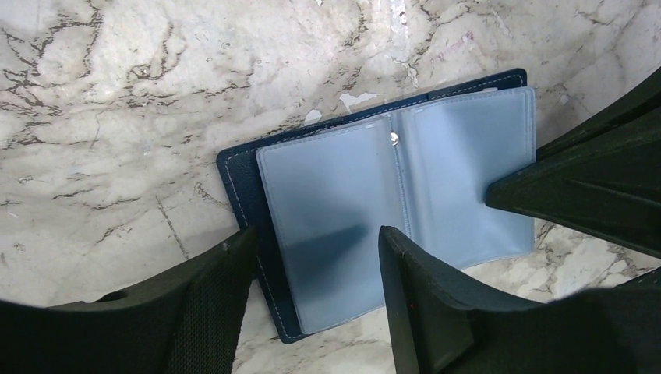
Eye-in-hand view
Q1. how far is the spot at (x=426, y=163) from the spot at (x=235, y=51) in real life
Write numbers in words.
A1. ten centimetres

Q2. The spot at (x=466, y=238) — depth? Write numbers in words.
A2. eighteen centimetres

Q3. Please estimate how far the spot at (x=412, y=18) lies from the spot at (x=307, y=230). Write numbers in words.
A3. eleven centimetres

Q4. Judge whether the spot at (x=412, y=18) lies more than 40 centimetres away from the camera. Return a boolean.
A4. false

Q5. What's the z-distance of the spot at (x=326, y=152) from the camera? Write numbers in words.
A5. fifteen centimetres

Q6. Of the spot at (x=426, y=163) and the spot at (x=235, y=51), which has the smaller depth?
A6. the spot at (x=235, y=51)

Q7. Pick the nearer of the spot at (x=307, y=230) and the spot at (x=177, y=118).
A7. the spot at (x=177, y=118)

